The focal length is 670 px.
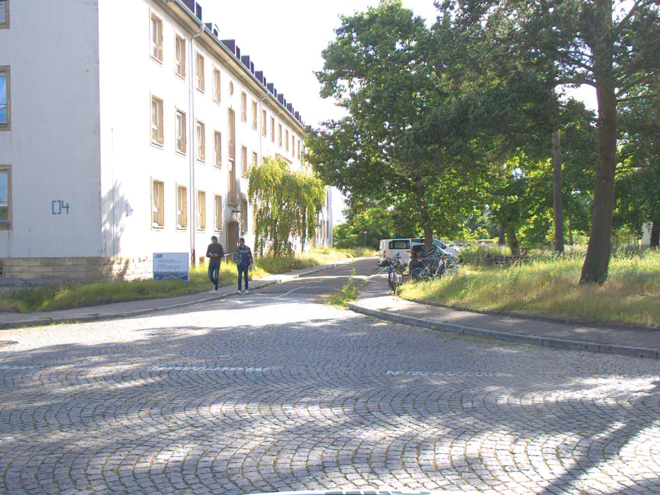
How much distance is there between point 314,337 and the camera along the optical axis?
36.8ft

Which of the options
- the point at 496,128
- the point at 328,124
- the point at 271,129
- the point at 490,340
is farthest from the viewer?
the point at 271,129

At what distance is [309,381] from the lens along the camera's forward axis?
737 cm

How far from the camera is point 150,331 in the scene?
12229 mm

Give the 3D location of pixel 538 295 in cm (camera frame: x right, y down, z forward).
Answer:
(498, 110, 1579)

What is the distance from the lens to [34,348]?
10.4 metres

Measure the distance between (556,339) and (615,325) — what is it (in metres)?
1.68

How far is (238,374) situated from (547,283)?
12808 mm

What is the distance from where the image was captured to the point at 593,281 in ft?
60.9

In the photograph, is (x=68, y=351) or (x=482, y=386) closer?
(x=482, y=386)

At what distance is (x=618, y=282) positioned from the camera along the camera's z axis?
18571 millimetres

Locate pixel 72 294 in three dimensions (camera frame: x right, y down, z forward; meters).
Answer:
(-8.31, 1.44, 21.65)

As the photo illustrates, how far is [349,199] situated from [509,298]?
58.2 ft

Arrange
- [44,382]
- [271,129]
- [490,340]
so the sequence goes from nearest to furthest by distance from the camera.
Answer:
[44,382]
[490,340]
[271,129]

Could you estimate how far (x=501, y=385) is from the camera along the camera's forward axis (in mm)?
7055

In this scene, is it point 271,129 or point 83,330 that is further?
point 271,129

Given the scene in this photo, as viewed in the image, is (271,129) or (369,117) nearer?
(369,117)

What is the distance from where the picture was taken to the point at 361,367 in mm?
8273

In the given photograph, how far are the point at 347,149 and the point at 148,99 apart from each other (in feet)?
32.7

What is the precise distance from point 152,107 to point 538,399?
88.0 ft

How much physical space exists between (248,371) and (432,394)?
2339 mm

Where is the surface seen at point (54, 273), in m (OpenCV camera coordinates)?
(-9.96, 0.89, 24.28)

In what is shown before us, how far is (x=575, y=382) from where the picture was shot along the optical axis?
7184 millimetres
